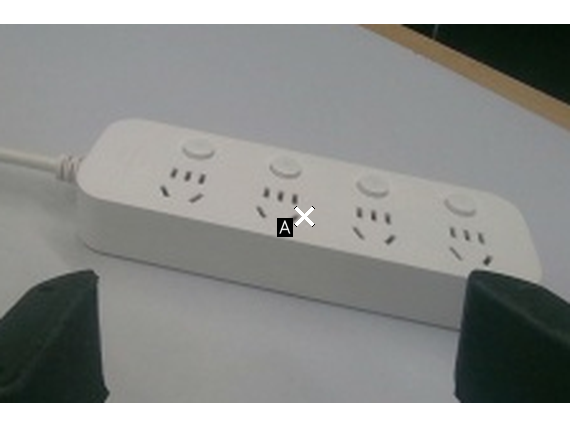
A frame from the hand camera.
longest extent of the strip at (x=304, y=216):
19.4 cm.
